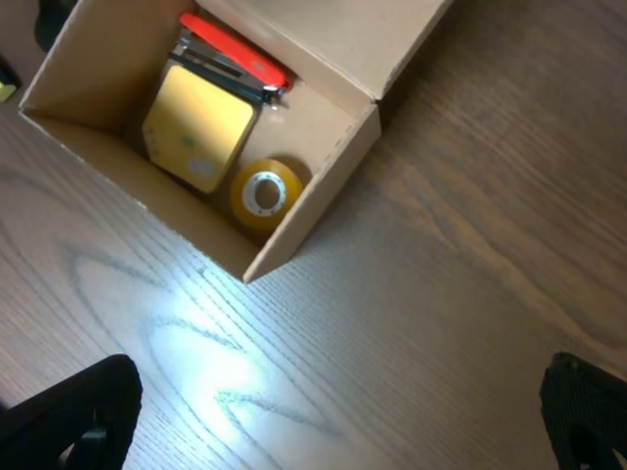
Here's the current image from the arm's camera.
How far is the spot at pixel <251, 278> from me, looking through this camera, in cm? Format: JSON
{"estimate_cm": 26.2}
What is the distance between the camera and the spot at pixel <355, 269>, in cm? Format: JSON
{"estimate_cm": 34.7}
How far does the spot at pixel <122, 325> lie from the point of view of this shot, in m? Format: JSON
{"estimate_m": 0.391}
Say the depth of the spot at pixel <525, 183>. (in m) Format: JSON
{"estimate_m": 0.317}
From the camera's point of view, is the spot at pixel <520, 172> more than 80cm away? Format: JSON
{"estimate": false}
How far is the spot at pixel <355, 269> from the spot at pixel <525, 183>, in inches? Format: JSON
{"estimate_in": 5.8}
